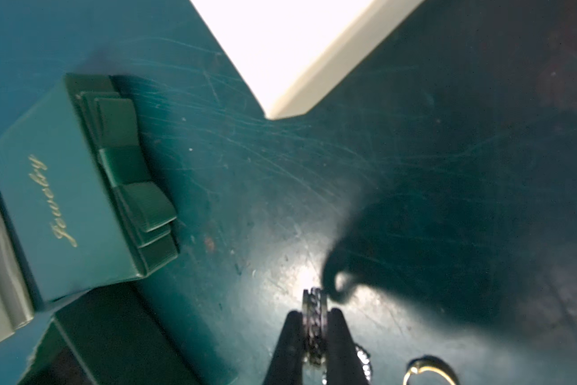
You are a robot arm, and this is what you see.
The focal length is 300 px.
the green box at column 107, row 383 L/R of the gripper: Left
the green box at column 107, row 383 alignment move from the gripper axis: Left by 89 millimetres, down by 44 millimetres
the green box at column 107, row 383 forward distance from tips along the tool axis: 12 millimetres
